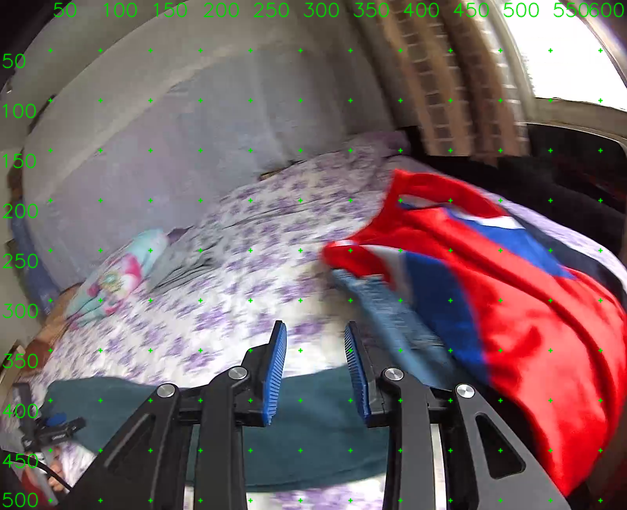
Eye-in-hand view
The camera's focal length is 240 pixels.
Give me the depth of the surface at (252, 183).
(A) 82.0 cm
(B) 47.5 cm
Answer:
(A)
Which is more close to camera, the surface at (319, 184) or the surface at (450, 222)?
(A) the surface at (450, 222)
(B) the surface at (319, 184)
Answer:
(A)
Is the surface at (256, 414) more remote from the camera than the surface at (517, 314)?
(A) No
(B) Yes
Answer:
(A)
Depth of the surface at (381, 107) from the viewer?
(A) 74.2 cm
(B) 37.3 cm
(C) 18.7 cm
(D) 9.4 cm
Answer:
(A)
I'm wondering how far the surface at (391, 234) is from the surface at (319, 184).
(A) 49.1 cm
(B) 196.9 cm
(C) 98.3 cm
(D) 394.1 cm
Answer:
(A)
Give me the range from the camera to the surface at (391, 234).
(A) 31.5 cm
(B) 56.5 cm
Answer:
(A)
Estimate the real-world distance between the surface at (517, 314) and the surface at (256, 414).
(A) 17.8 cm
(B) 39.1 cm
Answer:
(A)
